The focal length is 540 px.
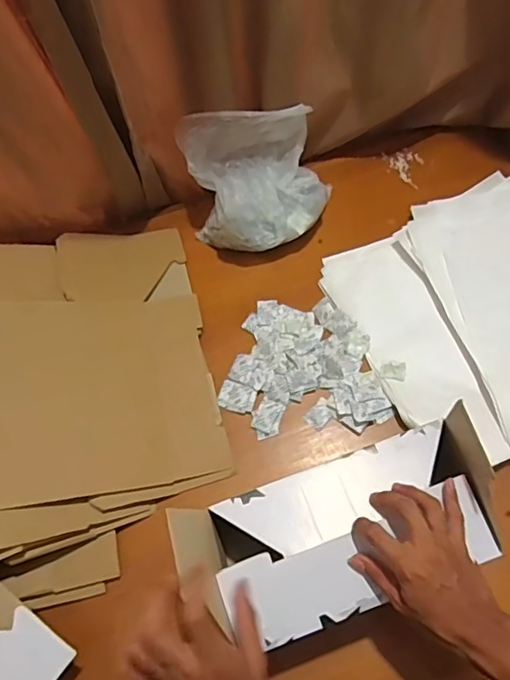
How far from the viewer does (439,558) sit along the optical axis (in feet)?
1.594

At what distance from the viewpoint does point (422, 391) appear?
72.6cm

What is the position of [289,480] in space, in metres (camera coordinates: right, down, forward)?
(0.038, 0.154, 0.594)

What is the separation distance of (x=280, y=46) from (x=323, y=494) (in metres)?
0.569

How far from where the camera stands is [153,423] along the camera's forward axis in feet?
2.408

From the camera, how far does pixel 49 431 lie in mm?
687

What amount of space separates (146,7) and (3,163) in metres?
0.261

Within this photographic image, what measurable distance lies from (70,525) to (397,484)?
0.384 metres

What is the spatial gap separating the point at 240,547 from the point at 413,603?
0.227 m

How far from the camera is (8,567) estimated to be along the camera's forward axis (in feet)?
2.016

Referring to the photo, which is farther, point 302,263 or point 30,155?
point 302,263

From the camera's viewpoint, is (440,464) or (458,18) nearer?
(440,464)

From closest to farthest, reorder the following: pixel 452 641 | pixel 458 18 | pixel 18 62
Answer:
pixel 452 641 < pixel 18 62 < pixel 458 18

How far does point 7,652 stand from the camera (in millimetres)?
569

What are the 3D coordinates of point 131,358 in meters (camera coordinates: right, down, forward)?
(-0.174, 0.027, 0.763)

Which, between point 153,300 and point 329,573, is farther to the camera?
point 153,300

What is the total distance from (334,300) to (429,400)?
7.82 inches

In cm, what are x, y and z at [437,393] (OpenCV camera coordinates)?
(24.4, 7.2, 72.5)

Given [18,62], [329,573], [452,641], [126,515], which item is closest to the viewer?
[452,641]

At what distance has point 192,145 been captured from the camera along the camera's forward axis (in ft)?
2.513

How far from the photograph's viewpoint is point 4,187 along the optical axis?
0.727 meters

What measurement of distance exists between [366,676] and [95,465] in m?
0.398

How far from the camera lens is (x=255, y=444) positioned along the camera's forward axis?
723 mm
